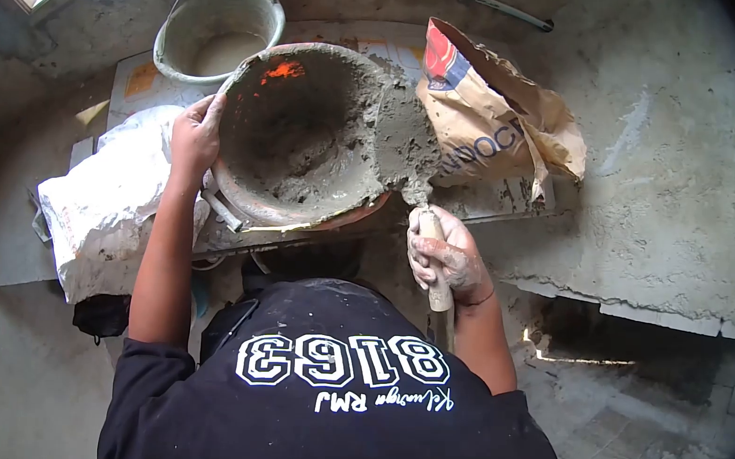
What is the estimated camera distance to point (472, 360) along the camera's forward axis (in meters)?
0.34

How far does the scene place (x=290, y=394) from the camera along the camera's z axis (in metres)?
0.19

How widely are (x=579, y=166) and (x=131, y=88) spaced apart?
1006 mm

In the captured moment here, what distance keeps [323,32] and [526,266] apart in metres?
0.93

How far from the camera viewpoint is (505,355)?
0.35 metres

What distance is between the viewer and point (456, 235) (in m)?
0.33

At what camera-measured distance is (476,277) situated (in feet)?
1.03

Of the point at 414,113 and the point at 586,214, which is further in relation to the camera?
the point at 586,214

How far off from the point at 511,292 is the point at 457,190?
1382mm

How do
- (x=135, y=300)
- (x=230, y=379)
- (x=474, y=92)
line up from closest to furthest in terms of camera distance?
(x=230, y=379)
(x=135, y=300)
(x=474, y=92)

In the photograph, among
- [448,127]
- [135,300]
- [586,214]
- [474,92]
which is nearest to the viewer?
[135,300]

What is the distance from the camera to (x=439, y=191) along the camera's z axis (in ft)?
2.03

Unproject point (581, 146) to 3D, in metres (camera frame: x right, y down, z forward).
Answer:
(0.451, -0.177, 0.464)

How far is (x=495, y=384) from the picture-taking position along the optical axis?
1.122ft

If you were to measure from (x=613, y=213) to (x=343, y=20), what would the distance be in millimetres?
801

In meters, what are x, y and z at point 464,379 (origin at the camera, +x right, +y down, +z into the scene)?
(0.097, 0.145, 0.244)

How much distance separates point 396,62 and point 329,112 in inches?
9.06

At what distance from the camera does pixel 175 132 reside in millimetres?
303

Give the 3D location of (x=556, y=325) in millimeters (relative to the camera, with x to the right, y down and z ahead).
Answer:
(1438, 689, 1745)

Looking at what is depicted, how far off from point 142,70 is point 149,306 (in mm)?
600

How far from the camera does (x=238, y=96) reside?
37.0 cm

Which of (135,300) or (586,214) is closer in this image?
(135,300)
